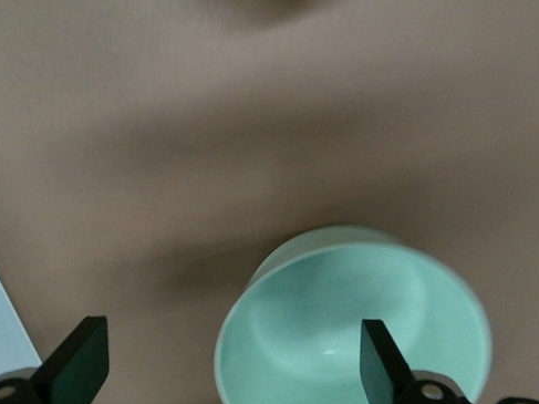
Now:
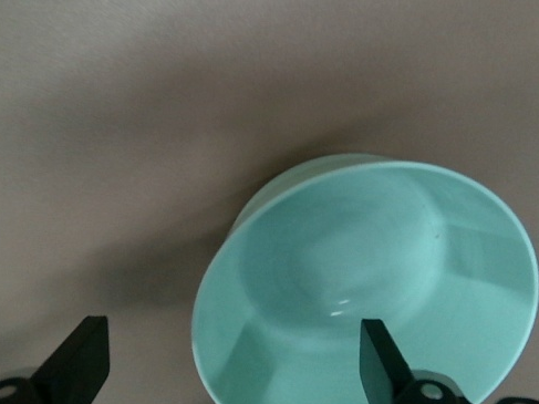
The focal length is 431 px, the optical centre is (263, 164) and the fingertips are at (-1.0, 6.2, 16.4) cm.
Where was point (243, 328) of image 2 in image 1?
[256, 355]
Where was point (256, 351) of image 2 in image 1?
[263, 375]
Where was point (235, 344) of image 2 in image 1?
[248, 367]
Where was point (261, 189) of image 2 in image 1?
[286, 243]
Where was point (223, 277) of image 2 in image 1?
[247, 310]
